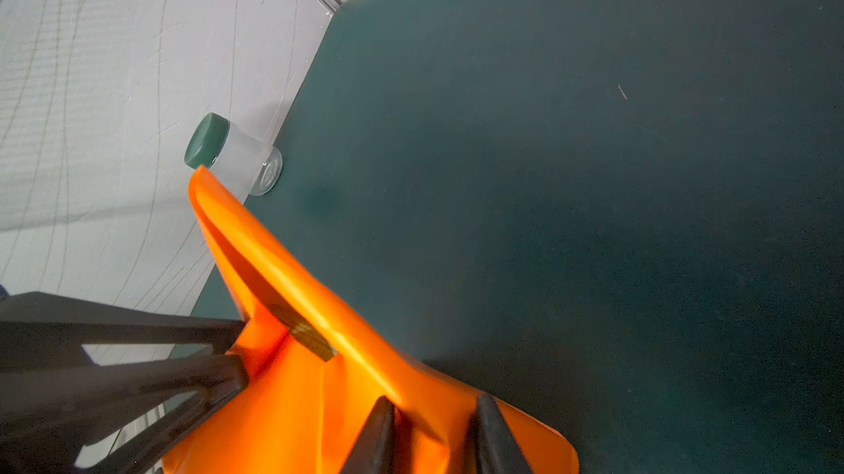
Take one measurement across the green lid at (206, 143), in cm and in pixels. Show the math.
Actual size ~ 7.9 cm
Edge pixels: (194, 168), (220, 116)
Size in pixels = sqrt((220 - 194)**2 + (168 - 116)**2) = 58 px
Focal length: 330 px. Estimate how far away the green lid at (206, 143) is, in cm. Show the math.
Depth = focal length * actual size / size in pixels = 330 * 7.9 / 58 = 44.9 cm
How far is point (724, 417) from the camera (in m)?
0.146
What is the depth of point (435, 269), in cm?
27.5
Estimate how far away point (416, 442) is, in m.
0.078
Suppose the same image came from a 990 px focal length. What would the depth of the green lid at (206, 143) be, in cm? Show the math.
Depth = focal length * actual size / size in pixels = 990 * 7.9 / 58 = 134.8 cm
